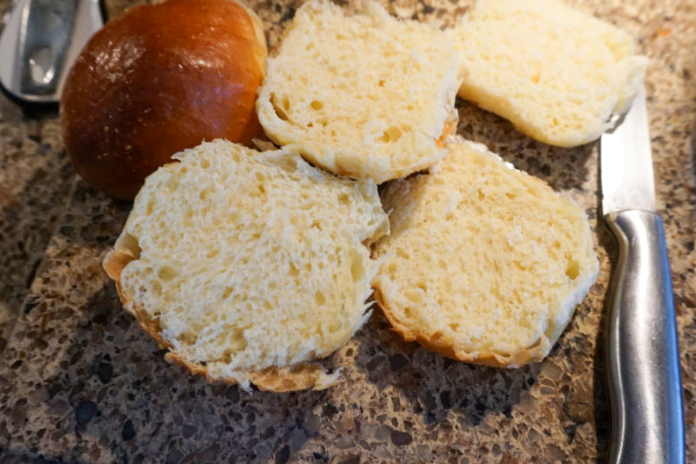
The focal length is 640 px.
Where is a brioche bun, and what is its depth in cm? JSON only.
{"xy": [161, 88], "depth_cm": 21.7}
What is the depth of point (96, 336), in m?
0.228
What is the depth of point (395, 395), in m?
0.225
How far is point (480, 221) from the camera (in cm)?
23.3
